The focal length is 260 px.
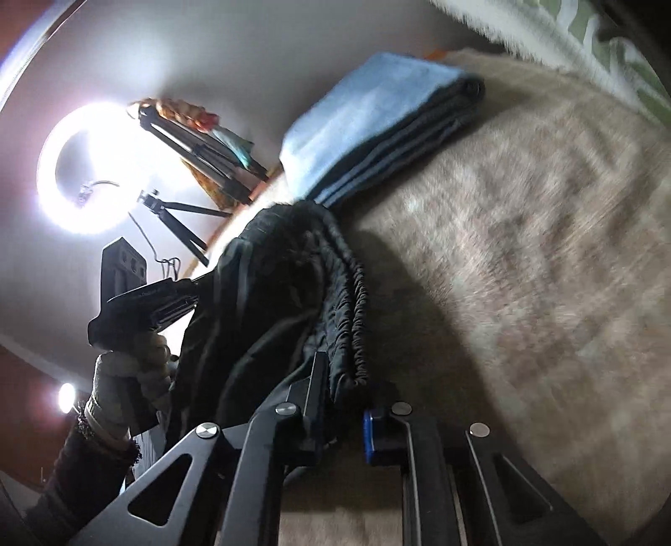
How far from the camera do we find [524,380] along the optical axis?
10.5 centimetres

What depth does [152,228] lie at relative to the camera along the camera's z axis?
53.6cm

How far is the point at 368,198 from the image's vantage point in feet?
0.837

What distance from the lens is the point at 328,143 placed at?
0.883ft

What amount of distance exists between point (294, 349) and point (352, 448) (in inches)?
2.86

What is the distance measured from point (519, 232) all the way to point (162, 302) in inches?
9.36

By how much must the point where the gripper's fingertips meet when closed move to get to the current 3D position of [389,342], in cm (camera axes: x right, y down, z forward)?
(3.3, 0.0, 4.2)

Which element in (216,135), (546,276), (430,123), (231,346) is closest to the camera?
(546,276)

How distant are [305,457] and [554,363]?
127mm

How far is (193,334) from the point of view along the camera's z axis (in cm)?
16.0

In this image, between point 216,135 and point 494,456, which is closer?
point 494,456

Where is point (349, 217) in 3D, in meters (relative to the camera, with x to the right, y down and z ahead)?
(0.010, -0.073, 0.260)

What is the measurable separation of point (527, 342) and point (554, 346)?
17 mm

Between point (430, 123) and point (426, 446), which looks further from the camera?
point (430, 123)

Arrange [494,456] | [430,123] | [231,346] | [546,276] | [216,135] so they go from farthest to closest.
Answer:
1. [216,135]
2. [430,123]
3. [231,346]
4. [546,276]
5. [494,456]

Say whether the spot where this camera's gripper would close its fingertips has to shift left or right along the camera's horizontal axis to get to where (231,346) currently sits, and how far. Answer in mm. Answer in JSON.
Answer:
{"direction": "left", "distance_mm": 74}

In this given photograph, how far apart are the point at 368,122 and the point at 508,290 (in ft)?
0.758

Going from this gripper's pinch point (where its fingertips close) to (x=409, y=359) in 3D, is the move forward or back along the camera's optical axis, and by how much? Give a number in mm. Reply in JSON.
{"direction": "forward", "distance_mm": 27}

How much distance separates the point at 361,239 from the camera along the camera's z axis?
0.235 m

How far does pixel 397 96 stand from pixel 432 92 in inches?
2.09

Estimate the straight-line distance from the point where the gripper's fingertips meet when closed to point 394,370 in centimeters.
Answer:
4.8

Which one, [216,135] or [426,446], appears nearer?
[426,446]

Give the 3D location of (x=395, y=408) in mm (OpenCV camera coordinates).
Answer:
(19, 40, 79)

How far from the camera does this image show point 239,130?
0.435m

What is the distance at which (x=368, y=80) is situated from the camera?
0.978 feet

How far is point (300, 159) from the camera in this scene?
294mm

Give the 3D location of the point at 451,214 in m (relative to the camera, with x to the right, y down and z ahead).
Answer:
(0.087, -0.057, 0.184)
